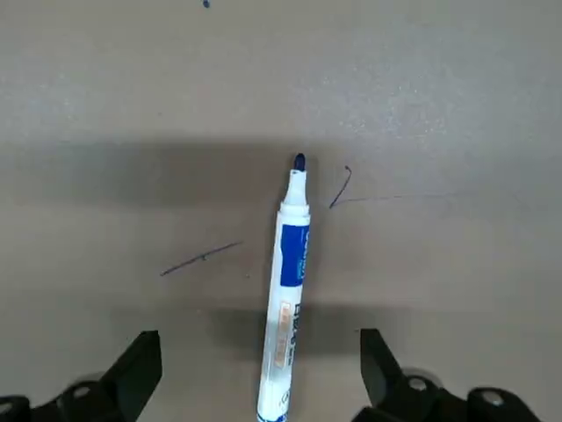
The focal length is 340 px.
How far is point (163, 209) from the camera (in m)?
0.162
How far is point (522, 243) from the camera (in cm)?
15.7
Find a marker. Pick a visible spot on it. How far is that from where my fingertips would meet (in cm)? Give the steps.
Where the fingertips would meet: pixel (263, 331), depth ≈ 15.6 cm
Marker: pixel (293, 215), depth ≈ 14.8 cm
Ahead = object depth - fingertip depth = 14.8 - 15.6 = -0.8 cm
Right of the fingertips ≈ 1.4 cm
Down from the fingertips ≈ -5.3 cm
Straight-line distance = √(ahead² + right² + down²) = √((-0.8)² + 1.4² + (-5.3)²) = 5.5 cm
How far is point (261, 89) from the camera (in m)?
0.149
